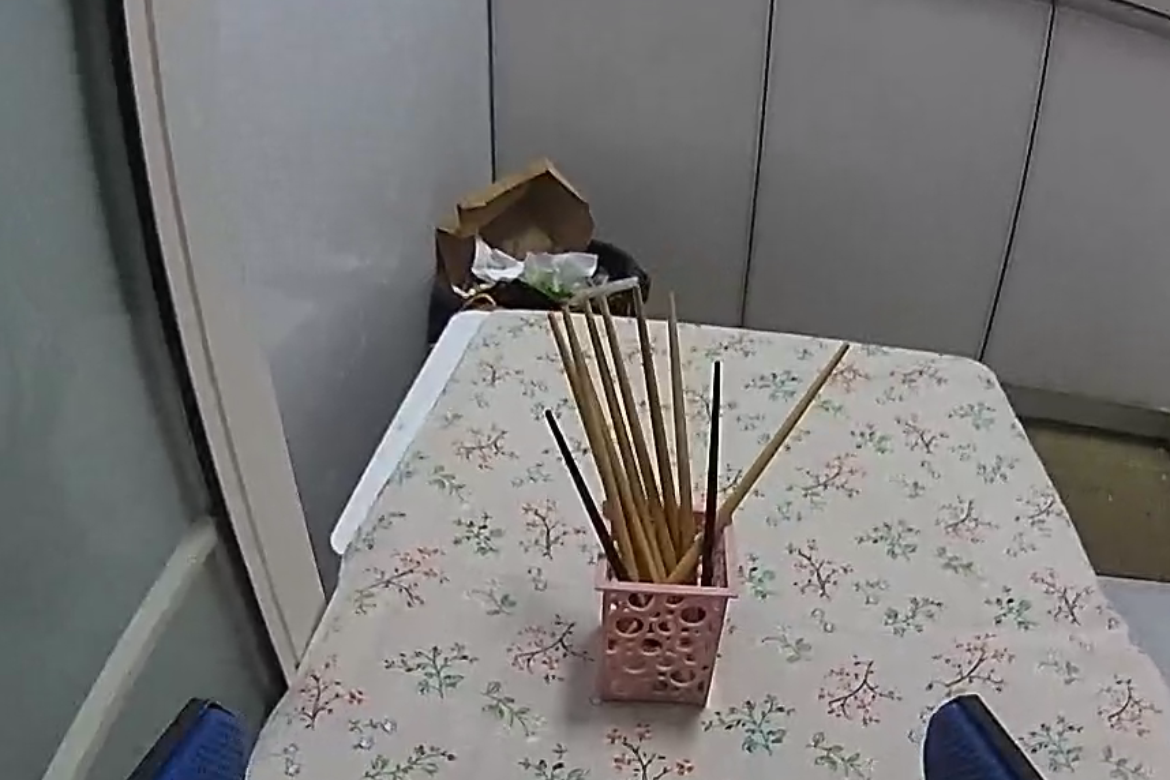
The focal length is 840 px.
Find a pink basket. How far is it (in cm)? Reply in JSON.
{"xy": [660, 633], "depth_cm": 47.2}
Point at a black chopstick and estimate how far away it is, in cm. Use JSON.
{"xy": [615, 559], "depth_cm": 46.6}
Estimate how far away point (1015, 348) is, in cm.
123.8
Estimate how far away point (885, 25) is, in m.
0.986
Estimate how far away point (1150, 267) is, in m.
1.094
